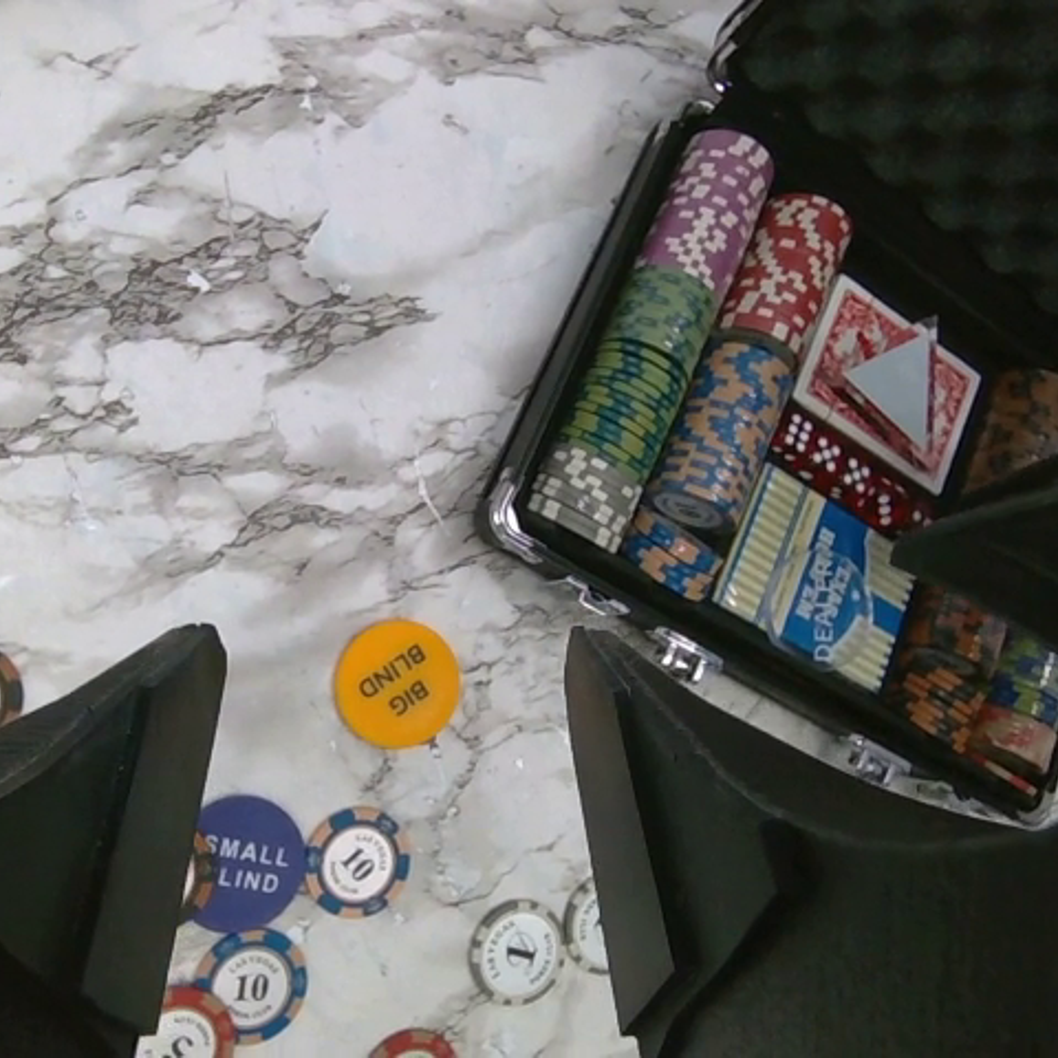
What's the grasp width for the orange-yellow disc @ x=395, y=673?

about 4.8 cm

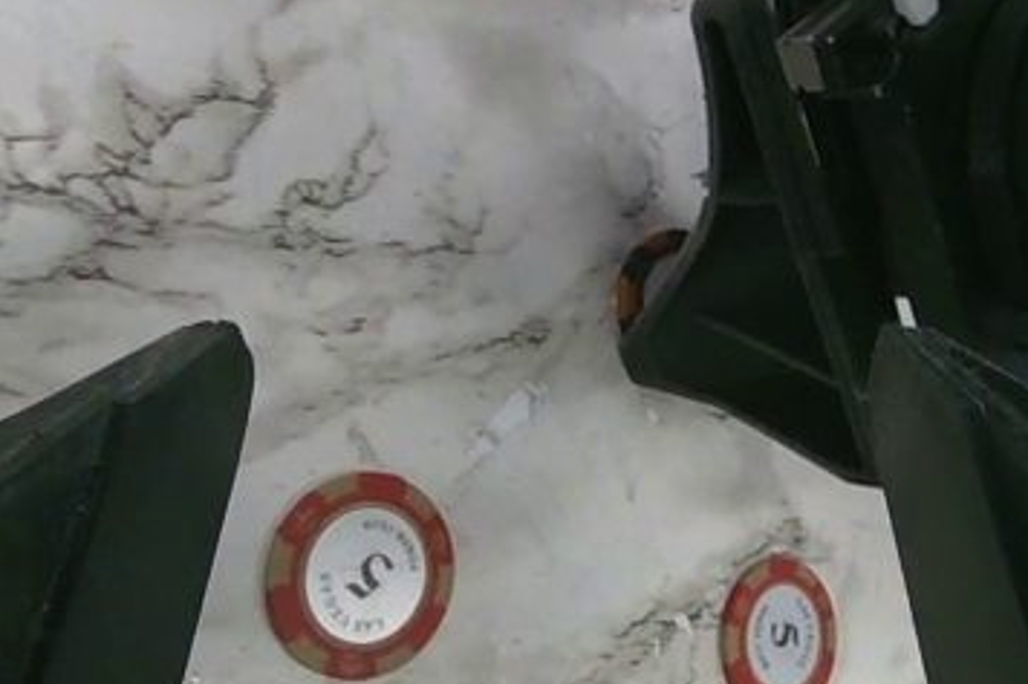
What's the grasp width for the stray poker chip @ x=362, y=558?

about 3.9 cm

